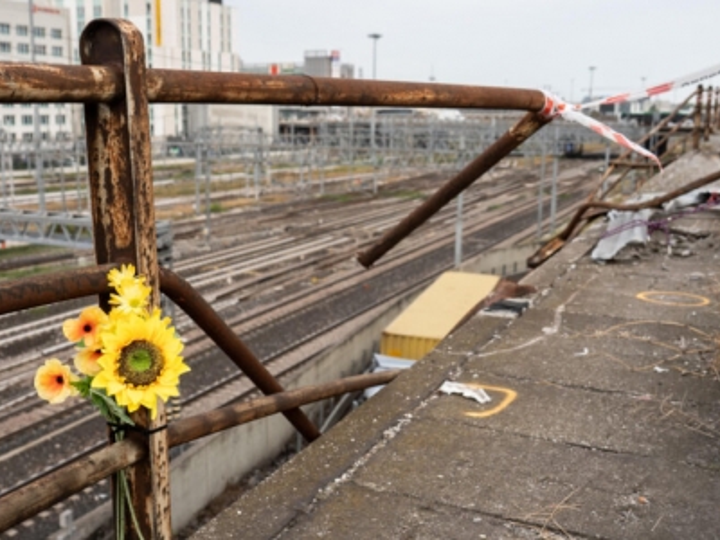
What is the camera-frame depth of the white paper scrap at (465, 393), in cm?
400.0
